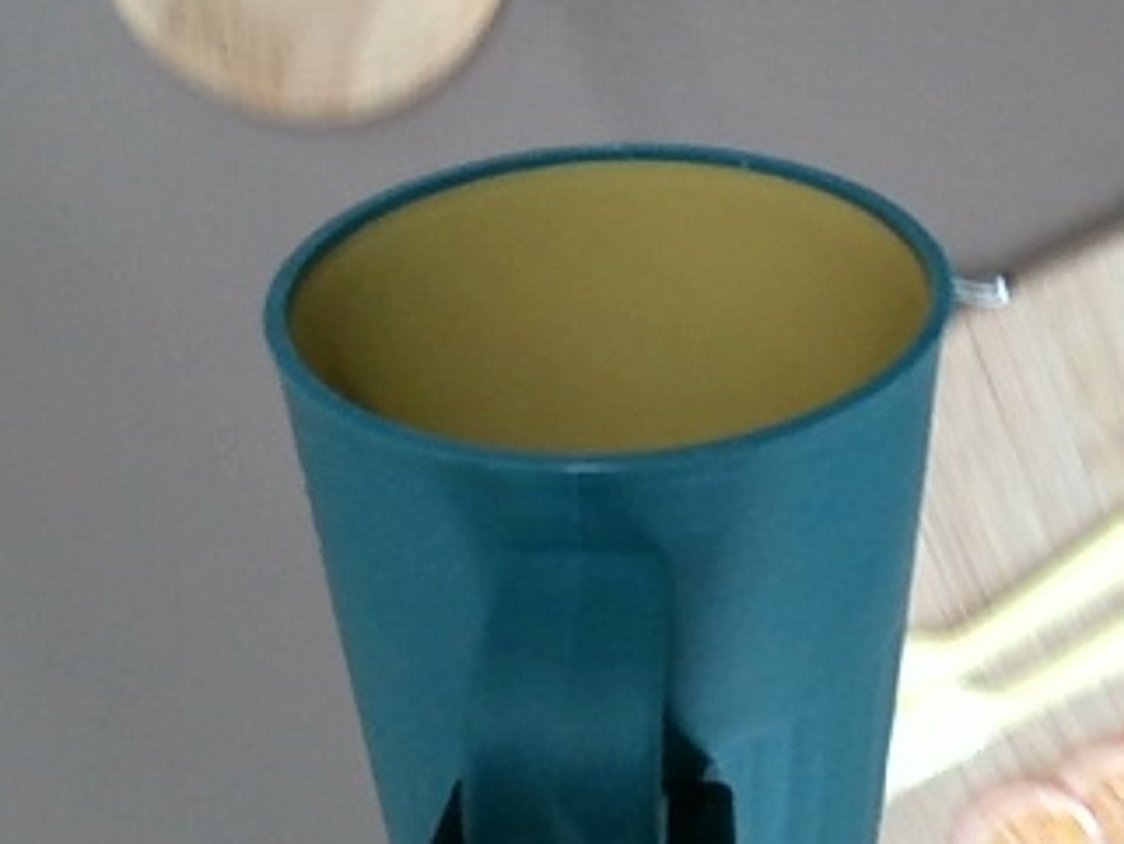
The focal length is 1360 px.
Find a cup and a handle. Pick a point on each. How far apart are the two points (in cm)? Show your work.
Cup: pixel (611, 386), depth ≈ 20.4 cm
Handle: pixel (572, 674), depth ≈ 11.9 cm
Difference in the image plane ≈ 2.6 cm
Depth difference = 20.4 − 11.9 = 8.5 cm
Straight-line distance = √(difference in the image plane² + depth difference²) = √(2.6² + 8.5²) = 8.9 cm
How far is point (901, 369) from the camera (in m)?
0.14
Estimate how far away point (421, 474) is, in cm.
13.1
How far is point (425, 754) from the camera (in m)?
0.15
